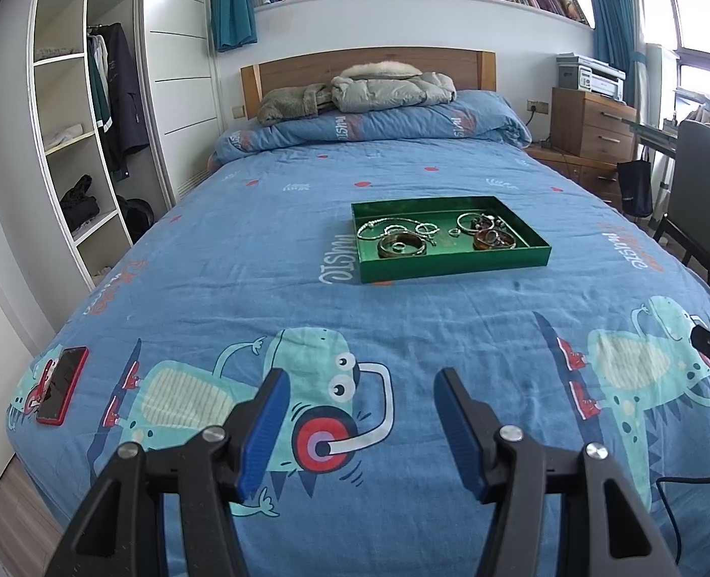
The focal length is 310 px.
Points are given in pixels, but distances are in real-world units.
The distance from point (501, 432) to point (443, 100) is 157.6 centimeters.
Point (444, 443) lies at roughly 24.2 centimeters from the camera.
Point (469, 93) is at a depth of 136.7 centimeters.
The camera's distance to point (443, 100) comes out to 126.5 centimeters.
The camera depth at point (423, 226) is 54.2 centimeters.
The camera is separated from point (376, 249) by 49.7 centimeters.
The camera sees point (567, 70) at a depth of 124.3 centimeters.
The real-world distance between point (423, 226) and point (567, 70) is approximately 190.6 centimeters.
